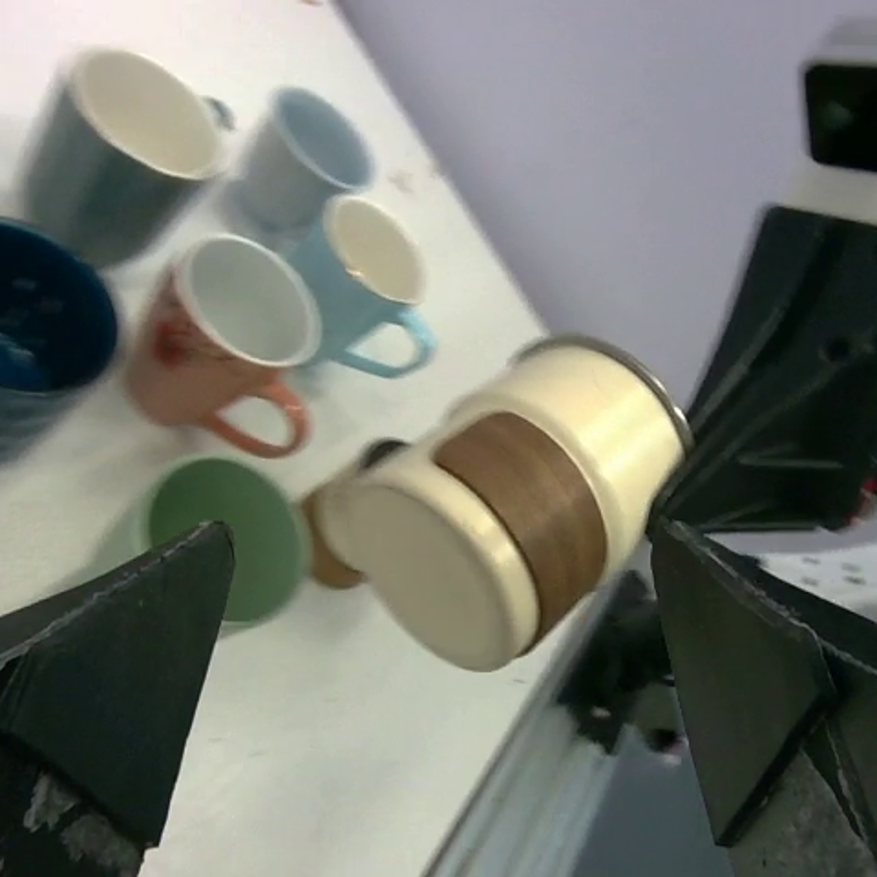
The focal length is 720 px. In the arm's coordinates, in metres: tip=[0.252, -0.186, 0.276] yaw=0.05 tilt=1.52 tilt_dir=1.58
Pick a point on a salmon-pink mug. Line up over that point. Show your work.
Salmon-pink mug: at (232, 318)
Spot straight below the gripper: (35, 784)
Offset right in the image ≈ 0.003 m
Offset up in the image ≈ 0.237 m
Image right, in the arm's axes = (cos(yaw), sin(yaw)) = (cos(0.05), sin(0.05)) = (0.999, 0.050)
Image up, in the arm's axes = (-sin(yaw), cos(yaw)) = (-0.050, 0.999)
Move = offset right × image right + offset up × image up = 0.003 × (0.999, 0.050) + 0.237 × (-0.050, 0.999) = (-0.009, 0.237) m
New position = tip + move = (0.252, -0.186) + (-0.009, 0.237) = (0.243, 0.051) m
Length of the move = √((-0.009)² + 0.237²) = 0.237 m
Lined up to begin with (within 0.02 m)? 0.237 ≥ 0.02, so no
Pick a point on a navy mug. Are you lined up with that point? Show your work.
Navy mug: at (0, 329)
Spot straight below the gripper: (35, 784)
Offset right in the image ≈ -0.093 m
Offset up in the image ≈ 0.195 m
Image right, in the arm's axes = (cos(yaw), sin(yaw)) = (cos(0.05), sin(0.05)) = (0.999, 0.050)
Image up, in the arm's axes = (-sin(yaw), cos(yaw)) = (-0.050, 0.999)
Move = offset right × image right + offset up × image up = -0.093 × (0.999, 0.050) + 0.195 × (-0.050, 0.999) = (-0.103, 0.190) m
New position = tip + move = (0.252, -0.186) + (-0.103, 0.190) = (0.149, 0.004) m
Length of the move = √((-0.103)² + 0.190²) = 0.216 m
Lined up (within 0.02 m)? 0.216 ≥ 0.02, so no
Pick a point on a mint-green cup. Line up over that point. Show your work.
Mint-green cup: at (200, 488)
Spot straight below the gripper: (35, 784)
Offset right in the image ≈ 0.007 m
Offset up in the image ≈ 0.114 m
Image right, in the arm's axes = (cos(yaw), sin(yaw)) = (cos(0.05), sin(0.05)) = (0.999, 0.050)
Image up, in the arm's axes = (-sin(yaw), cos(yaw)) = (-0.050, 0.999)
Move = offset right × image right + offset up × image up = 0.007 × (0.999, 0.050) + 0.114 × (-0.050, 0.999) = (0.001, 0.114) m
New position = tip + move = (0.252, -0.186) + (0.001, 0.114) = (0.253, -0.072) m
Length of the move = √(0.001² + 0.114²) = 0.114 m
Lined up to begin with (within 0.02 m)? 0.114 ≥ 0.02, so no
